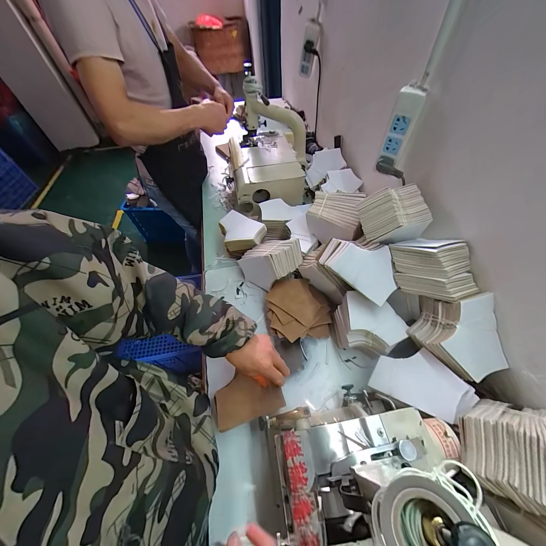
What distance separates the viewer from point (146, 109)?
22.09 inches

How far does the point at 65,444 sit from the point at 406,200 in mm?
595

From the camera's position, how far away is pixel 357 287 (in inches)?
18.55

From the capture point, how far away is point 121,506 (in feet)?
0.714

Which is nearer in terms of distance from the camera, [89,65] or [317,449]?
[317,449]

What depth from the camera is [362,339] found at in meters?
0.490

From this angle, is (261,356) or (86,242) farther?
(261,356)

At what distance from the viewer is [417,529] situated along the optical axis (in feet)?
0.505

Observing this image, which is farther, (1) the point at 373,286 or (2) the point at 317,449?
(1) the point at 373,286

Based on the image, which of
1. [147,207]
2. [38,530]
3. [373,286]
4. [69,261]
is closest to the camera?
[38,530]

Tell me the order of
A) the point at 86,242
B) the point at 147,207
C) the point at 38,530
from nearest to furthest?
1. the point at 38,530
2. the point at 86,242
3. the point at 147,207

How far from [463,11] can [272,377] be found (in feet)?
2.198

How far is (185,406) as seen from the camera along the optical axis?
38.6 centimetres

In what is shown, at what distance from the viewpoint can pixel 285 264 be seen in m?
0.581

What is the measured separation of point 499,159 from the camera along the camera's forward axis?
17.00 inches

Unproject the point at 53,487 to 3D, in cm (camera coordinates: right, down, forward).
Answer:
(-15.9, 15.5, 16.7)

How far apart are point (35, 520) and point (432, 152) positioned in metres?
0.731

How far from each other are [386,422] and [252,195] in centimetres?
64.8

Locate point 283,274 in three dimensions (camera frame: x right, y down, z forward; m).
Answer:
(0.027, 0.004, 0.583)

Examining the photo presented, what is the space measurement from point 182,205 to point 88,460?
0.769m

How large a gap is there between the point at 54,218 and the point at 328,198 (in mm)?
522

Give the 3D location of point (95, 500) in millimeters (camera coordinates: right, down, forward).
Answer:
(-149, 192, 195)

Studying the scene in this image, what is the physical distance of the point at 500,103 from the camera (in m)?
0.389
